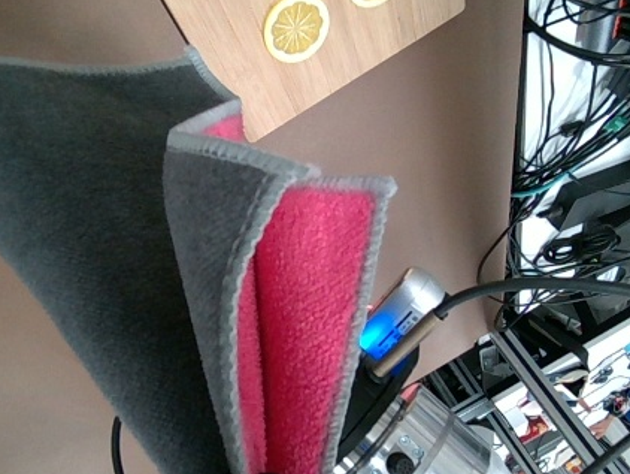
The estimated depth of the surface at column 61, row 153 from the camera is nineteen centimetres.
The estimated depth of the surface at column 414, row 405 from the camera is twenty-seven centimetres.
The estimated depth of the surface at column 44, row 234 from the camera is eighteen centimetres.
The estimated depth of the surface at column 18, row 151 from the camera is twenty centimetres.
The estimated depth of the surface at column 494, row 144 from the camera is seventy-eight centimetres.
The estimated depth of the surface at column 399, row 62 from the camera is sixty centimetres.
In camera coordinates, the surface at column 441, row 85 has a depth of sixty-five centimetres.
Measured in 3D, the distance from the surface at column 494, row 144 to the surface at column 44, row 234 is sixty-nine centimetres.
